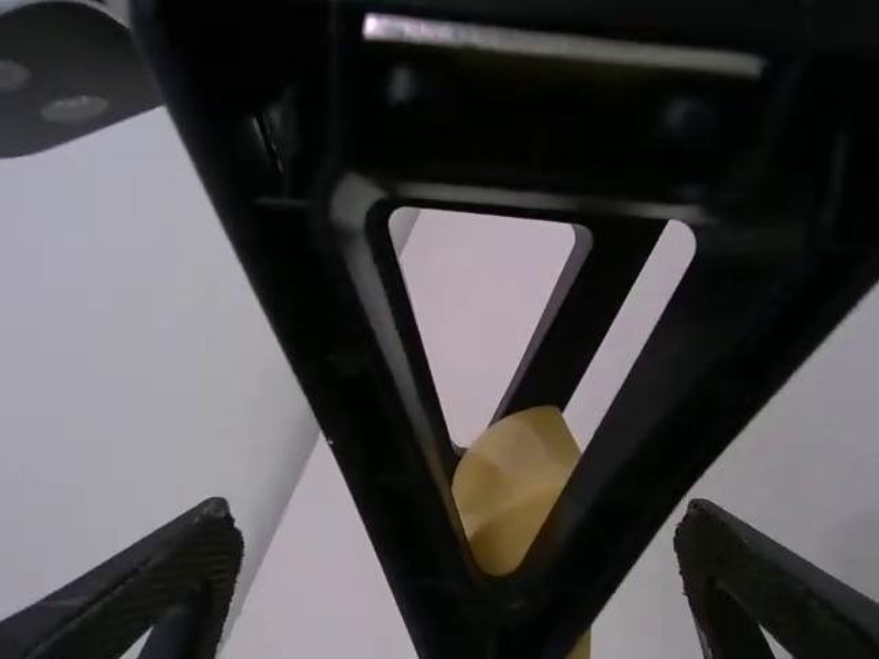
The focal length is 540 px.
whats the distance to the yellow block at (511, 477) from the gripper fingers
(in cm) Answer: 1.8 centimeters
